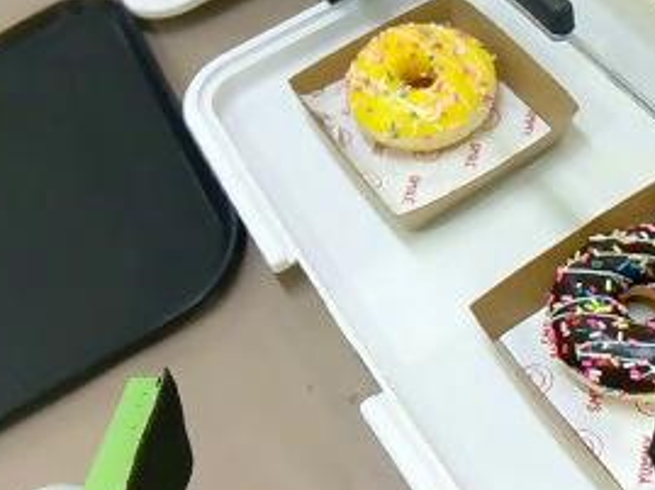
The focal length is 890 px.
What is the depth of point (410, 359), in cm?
47.9
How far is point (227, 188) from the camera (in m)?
0.550
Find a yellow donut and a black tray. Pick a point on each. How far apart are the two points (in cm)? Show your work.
Yellow donut: pixel (422, 79), depth ≈ 57.6 cm
Black tray: pixel (49, 220), depth ≈ 58.4 cm
Offset in the image plane ≈ 28.4 cm
Depth offset = 58.4 − 57.6 = 0.8 cm
Straight-line distance = √(offset in the image plane² + depth offset²) = √(28.4² + 0.8²) = 28.4 cm
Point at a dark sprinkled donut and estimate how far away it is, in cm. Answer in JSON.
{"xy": [651, 262], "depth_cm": 45.8}
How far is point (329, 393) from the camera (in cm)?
48.2
